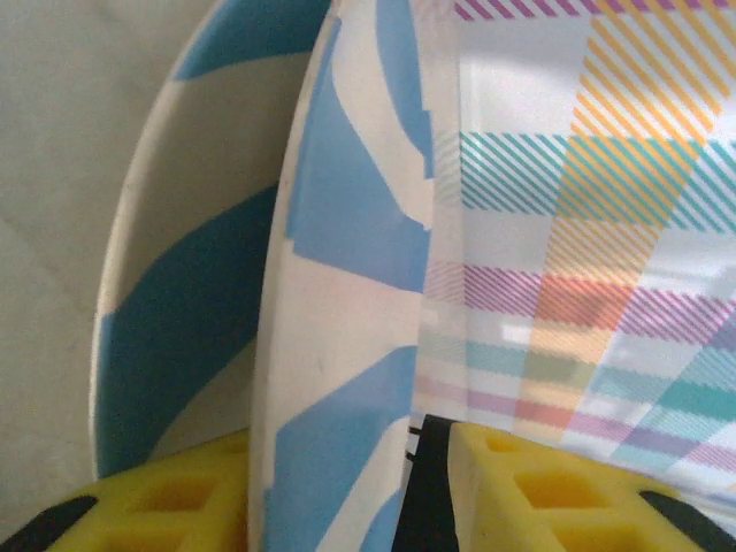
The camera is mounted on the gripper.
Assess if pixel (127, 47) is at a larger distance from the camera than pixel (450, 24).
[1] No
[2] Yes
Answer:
1
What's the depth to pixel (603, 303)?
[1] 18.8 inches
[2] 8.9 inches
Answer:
1
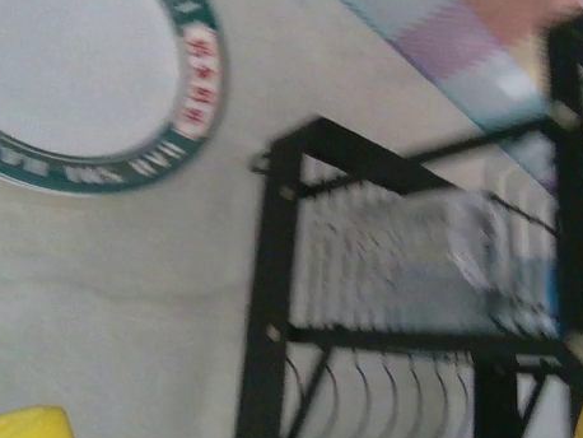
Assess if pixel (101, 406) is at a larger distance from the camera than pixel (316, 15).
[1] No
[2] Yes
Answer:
1
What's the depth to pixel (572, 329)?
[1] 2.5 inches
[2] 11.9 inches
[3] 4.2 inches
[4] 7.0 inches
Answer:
4
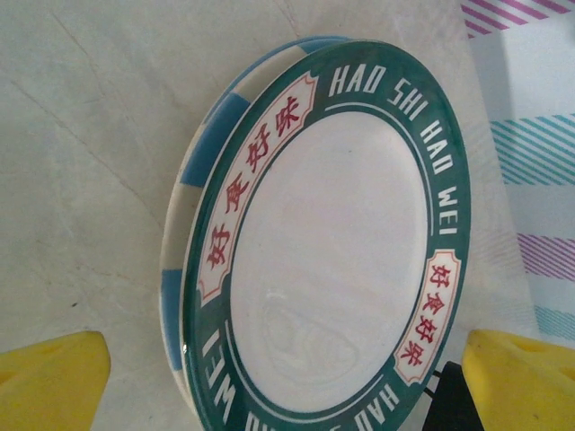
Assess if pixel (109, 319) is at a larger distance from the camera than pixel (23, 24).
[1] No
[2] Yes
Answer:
2
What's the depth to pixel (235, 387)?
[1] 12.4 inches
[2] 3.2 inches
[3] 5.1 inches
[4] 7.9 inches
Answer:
3
